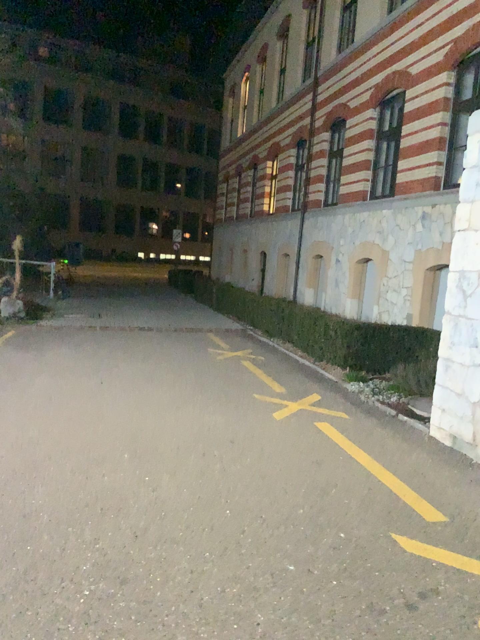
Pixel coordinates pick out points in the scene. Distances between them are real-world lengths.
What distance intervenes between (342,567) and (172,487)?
1.33 metres

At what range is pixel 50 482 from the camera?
362 cm

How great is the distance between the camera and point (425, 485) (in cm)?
391

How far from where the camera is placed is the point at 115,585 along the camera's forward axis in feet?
8.36

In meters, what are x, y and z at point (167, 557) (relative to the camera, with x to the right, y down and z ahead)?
(-0.38, 1.29, 2.80)

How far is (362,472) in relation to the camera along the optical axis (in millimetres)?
4094

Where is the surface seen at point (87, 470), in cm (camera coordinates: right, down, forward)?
(-110, 114, 385)

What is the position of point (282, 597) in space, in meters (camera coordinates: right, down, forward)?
(0.21, 1.35, 2.52)

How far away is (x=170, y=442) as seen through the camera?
14.9 ft

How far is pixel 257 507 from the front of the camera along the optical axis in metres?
3.41

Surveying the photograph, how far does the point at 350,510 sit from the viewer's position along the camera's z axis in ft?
11.3

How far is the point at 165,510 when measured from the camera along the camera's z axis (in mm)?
3312

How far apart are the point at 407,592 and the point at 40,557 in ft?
6.06

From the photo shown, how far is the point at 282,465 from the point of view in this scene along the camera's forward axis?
4180 mm
